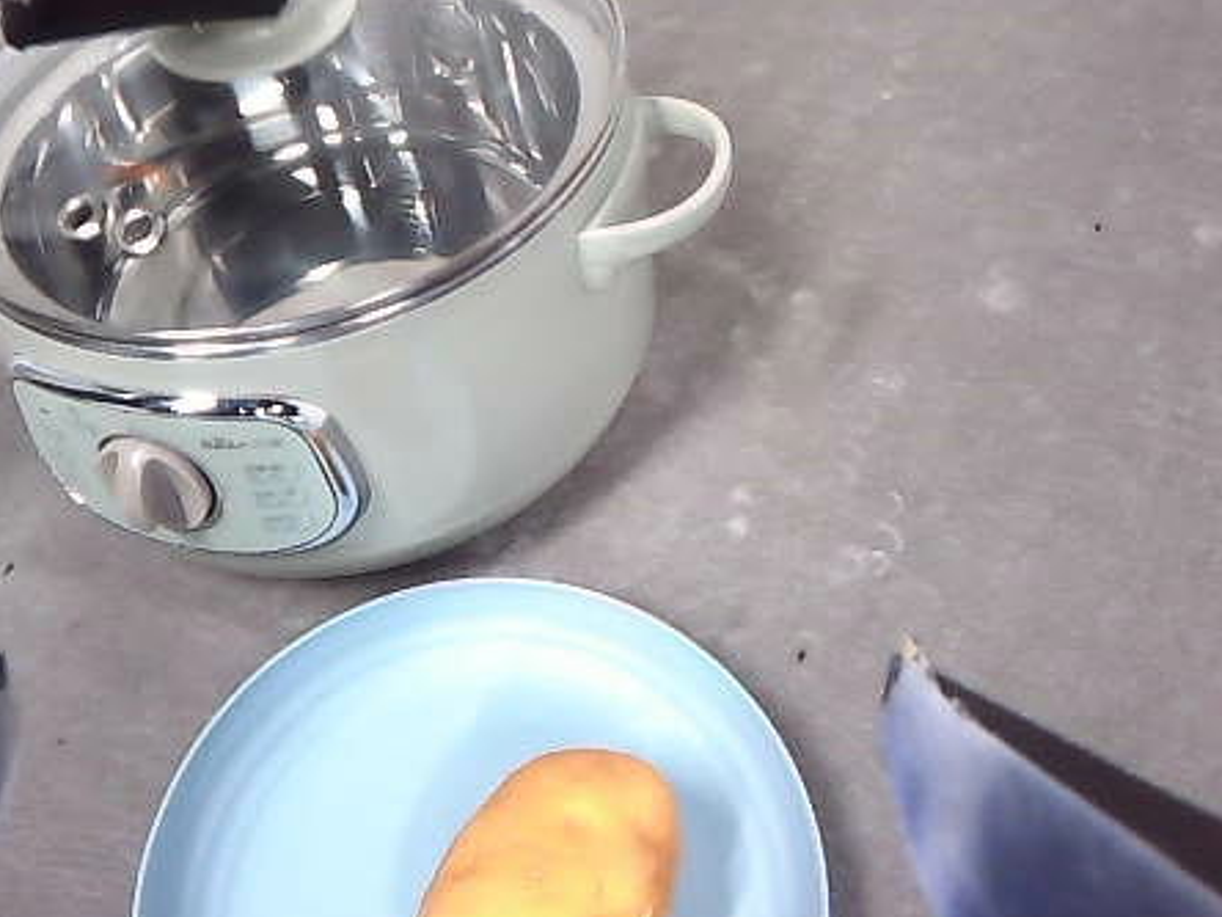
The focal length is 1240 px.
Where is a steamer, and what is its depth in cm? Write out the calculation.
Location: (458, 397)
Endpoints: (17, 405), (632, 91)
Size in pixels = sqrt((632 - 17)**2 + (405 - 91)**2) = 691 px
Physical size ~ 22.3 cm
Distance from the camera = focal length * physical size / size in pixels = 1240 * 22.3 / 691 = 40.0 cm
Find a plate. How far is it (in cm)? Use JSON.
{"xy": [295, 838], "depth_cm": 39.4}
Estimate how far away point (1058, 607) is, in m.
0.41
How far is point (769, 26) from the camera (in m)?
0.63
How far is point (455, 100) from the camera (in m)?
0.51
